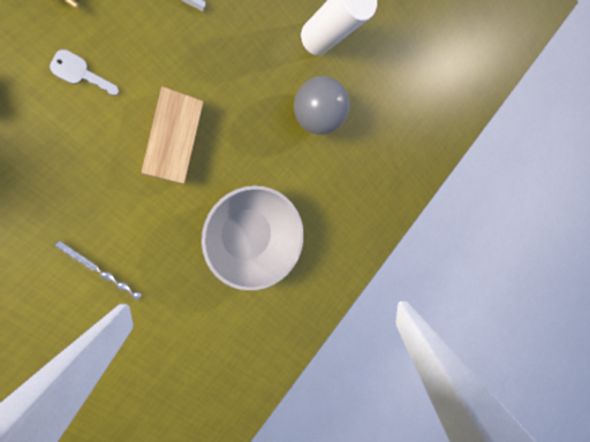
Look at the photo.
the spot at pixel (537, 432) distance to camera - 68.9 in
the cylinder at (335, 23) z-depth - 11.7 in
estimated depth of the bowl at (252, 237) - 13.5 in
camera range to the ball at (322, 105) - 12.1 in
